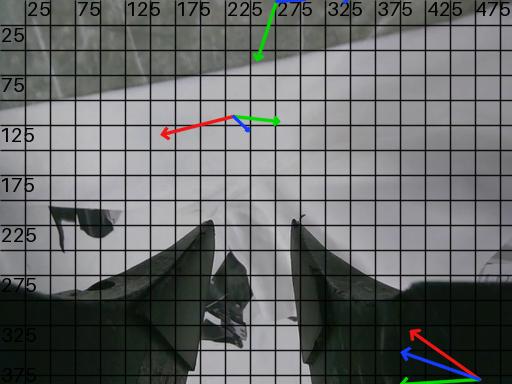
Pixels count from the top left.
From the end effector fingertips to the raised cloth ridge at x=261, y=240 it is 94 millimetres.
